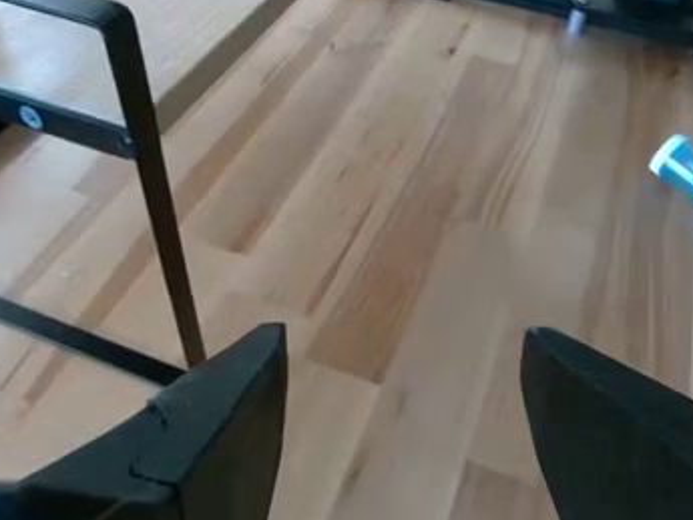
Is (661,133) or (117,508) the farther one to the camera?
(661,133)

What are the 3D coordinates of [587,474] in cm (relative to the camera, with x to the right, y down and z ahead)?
(3.1, 2.8, 8.3)

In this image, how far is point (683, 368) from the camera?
0.303 meters

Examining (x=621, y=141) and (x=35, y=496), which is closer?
(x=35, y=496)

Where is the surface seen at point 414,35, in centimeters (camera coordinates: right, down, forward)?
(5.3, -17.2, 49.3)

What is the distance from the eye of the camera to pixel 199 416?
2.85 inches

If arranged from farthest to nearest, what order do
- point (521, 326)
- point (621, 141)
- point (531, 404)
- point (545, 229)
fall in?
point (621, 141), point (545, 229), point (521, 326), point (531, 404)

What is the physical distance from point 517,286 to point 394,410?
0.321 feet

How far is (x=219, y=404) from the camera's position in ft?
0.247

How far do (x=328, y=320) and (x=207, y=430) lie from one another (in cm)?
24.6

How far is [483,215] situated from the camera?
1.201 ft

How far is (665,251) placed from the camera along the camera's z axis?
35.1 centimetres

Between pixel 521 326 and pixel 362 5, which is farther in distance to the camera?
pixel 362 5

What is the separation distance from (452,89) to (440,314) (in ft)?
0.640

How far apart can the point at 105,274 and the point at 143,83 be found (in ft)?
0.601

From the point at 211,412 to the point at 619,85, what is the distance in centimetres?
46.2

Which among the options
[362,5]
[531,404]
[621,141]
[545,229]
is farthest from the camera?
[362,5]

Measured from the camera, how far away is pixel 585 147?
0.410 metres

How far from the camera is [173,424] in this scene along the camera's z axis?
70 millimetres

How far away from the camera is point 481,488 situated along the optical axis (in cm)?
26.3

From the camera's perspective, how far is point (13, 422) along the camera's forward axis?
27.5cm

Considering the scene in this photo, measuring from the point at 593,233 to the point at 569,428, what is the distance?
0.965 ft

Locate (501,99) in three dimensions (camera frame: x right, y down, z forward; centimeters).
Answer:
(10.6, -11.0, 44.2)
